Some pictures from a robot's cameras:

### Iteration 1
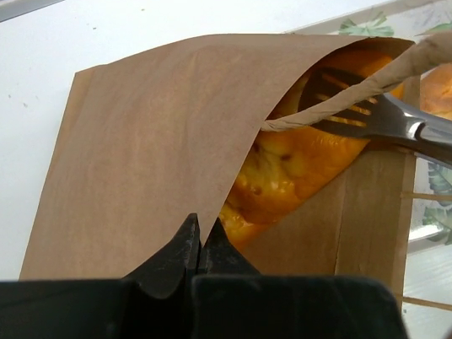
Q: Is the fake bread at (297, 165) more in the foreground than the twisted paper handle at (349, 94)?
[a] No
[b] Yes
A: a
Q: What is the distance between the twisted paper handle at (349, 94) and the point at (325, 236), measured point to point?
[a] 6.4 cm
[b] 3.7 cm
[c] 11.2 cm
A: c
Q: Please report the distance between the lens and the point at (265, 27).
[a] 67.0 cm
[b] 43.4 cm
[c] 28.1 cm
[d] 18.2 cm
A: b
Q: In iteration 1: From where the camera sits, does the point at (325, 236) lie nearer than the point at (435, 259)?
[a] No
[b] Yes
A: b
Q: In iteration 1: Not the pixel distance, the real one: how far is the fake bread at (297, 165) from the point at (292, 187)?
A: 1.8 cm

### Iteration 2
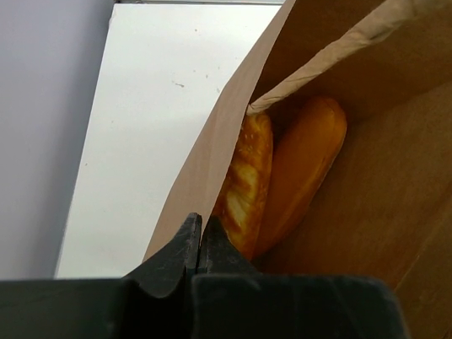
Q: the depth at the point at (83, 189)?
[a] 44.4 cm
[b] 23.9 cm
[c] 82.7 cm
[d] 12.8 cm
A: a
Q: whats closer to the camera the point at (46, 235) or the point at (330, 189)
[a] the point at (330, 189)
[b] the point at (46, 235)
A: a
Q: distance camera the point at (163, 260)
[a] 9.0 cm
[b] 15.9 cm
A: a
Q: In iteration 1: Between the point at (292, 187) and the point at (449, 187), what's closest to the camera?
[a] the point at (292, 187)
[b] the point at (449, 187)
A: a
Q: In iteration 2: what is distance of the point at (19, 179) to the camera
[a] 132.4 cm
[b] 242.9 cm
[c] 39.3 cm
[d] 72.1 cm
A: c
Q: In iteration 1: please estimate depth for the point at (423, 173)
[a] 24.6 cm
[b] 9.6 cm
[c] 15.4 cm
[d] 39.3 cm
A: d
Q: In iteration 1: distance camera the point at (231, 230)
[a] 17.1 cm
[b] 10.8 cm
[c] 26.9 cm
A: c
